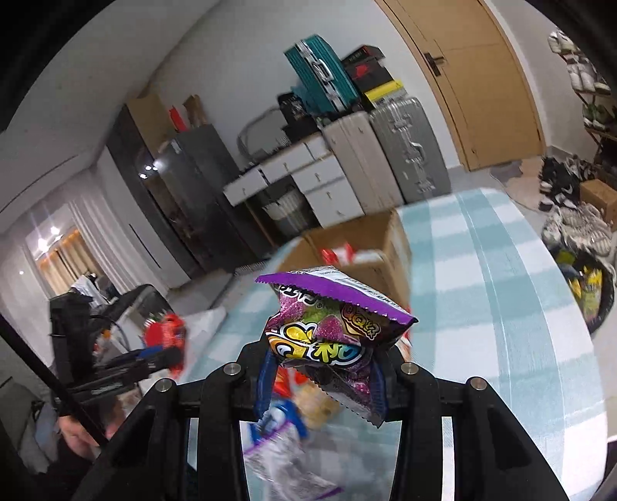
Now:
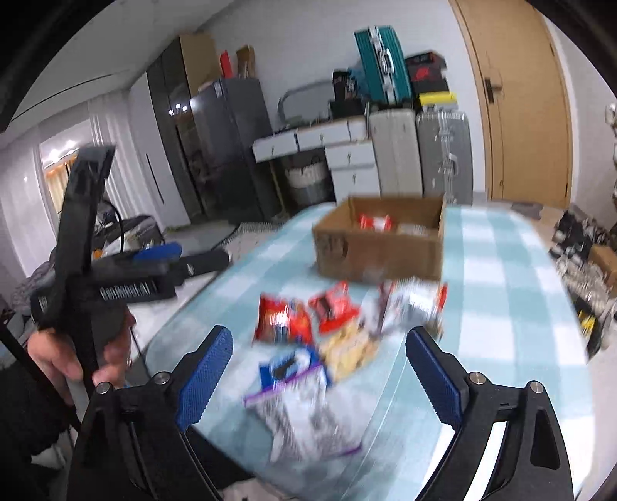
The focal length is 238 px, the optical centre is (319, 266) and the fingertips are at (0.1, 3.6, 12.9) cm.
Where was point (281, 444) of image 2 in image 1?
[268, 491]
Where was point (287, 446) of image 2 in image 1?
[272, 492]
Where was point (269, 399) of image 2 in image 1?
[256, 454]
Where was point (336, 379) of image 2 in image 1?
[310, 430]
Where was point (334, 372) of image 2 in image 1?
[307, 424]
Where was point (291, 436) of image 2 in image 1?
[273, 485]
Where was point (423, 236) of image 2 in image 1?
[373, 260]
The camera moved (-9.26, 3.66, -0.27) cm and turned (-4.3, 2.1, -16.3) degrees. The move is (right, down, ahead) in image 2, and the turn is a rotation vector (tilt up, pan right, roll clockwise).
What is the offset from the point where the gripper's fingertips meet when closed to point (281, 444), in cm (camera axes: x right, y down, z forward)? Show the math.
Match in image 1: (268, 491)
Lens distortion: too large to triangulate
Estimated depth ≈ 19.8 cm
Right of the camera ≈ -4.1 cm
Down from the camera ≈ 19.0 cm
From the fingertips = (right, down, depth) − fingertips = (-4.1, 19.0, 19.8) − (0.1, 3.6, 12.9) = (-4.2, 15.4, 6.9) cm
If I closed now, would that point be between the fingertips? no
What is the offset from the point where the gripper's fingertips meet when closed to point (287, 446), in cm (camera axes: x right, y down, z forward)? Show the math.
Match in image 1: (272, 492)
Lens distortion: too large to triangulate
Estimated depth ≈ 19.5 cm
Right of the camera ≈ -3.3 cm
Down from the camera ≈ 18.9 cm
From the fingertips = (right, down, depth) − fingertips = (-3.3, 18.9, 19.5) − (0.1, 3.6, 12.9) = (-3.4, 15.3, 6.6) cm
If I closed now, would that point be between the fingertips? no
